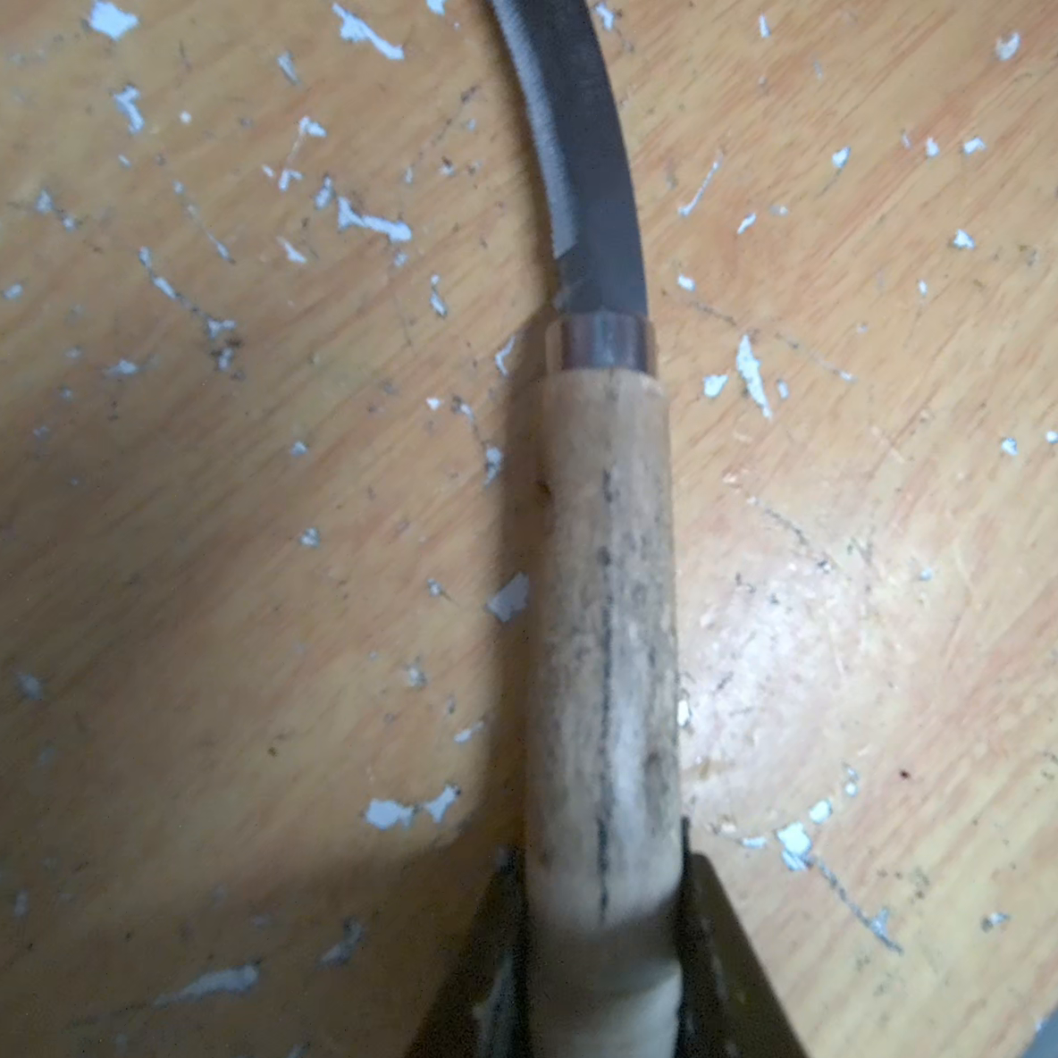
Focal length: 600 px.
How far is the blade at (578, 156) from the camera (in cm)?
9.8
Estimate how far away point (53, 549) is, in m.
0.089
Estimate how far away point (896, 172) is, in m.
0.113
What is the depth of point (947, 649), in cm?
11.1
